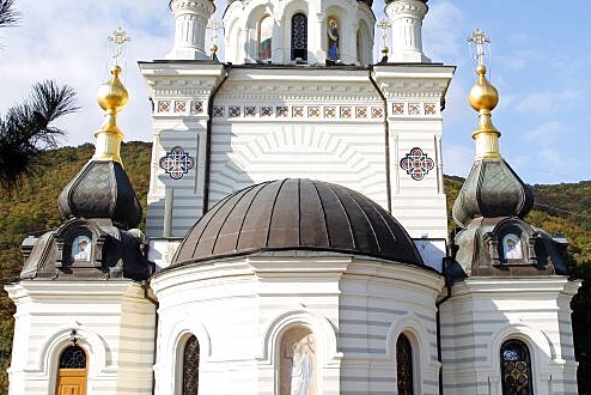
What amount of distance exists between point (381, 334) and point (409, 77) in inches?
317

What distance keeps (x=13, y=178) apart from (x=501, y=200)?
602 inches

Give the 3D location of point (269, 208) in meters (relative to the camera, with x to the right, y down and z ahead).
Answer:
(-0.48, 0.21, 16.67)

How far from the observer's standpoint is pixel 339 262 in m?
15.4

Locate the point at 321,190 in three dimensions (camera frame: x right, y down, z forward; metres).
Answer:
(0.53, -0.14, 17.22)

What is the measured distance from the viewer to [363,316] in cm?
1565

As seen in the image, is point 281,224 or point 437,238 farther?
point 437,238

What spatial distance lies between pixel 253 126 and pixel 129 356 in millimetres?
6441

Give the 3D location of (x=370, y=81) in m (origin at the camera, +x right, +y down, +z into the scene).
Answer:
(1.93, -2.98, 21.77)

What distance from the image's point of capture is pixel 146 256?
19.7 meters

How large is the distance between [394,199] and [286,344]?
6.54 meters

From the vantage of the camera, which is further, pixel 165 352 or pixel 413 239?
pixel 413 239

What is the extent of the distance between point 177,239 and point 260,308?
5.31m

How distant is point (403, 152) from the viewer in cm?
2121

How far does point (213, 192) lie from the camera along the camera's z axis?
2120 centimetres

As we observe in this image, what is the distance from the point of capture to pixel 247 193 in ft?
58.5

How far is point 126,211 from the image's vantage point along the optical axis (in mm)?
20223

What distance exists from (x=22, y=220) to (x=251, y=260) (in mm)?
34939

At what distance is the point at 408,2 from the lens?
2315 cm

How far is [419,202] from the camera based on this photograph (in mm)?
20835

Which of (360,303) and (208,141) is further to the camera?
(208,141)
